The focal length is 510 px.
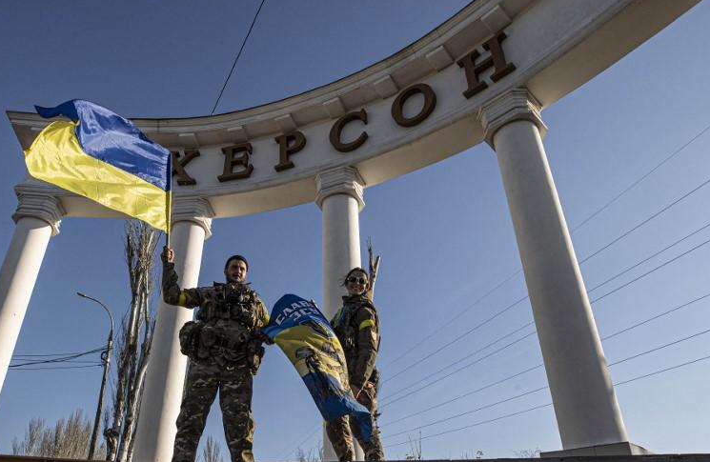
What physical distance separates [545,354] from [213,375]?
192 inches

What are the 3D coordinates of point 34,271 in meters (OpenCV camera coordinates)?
(-7.21, 0.91, 11.58)

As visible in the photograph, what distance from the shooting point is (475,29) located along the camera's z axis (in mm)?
10881

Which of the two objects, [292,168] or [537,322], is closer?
[537,322]

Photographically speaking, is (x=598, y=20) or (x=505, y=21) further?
(x=505, y=21)

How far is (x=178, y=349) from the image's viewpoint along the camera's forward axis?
34.9 feet

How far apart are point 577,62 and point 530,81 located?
0.92 meters

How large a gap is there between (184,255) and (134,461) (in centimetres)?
434

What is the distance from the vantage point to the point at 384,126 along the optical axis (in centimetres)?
1185

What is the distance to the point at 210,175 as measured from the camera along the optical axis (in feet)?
43.2

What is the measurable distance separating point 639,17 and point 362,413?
8.42 meters

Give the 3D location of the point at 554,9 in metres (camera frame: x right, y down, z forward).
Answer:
(3.92, -4.38, 9.86)

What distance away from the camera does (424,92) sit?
37.7 feet

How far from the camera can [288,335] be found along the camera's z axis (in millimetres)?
5175

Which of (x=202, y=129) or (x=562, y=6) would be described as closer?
(x=562, y=6)

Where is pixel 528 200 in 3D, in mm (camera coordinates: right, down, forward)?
(2962, -529, 8637)

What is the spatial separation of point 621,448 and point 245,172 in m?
9.67

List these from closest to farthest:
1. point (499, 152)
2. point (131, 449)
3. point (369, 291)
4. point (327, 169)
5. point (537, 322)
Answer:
point (369, 291)
point (537, 322)
point (499, 152)
point (327, 169)
point (131, 449)

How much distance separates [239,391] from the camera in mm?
5377

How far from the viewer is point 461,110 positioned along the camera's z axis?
1049cm

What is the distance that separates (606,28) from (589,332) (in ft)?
17.9

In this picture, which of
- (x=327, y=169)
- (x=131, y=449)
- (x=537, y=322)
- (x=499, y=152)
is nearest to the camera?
(x=537, y=322)

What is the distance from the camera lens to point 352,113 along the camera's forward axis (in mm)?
12482
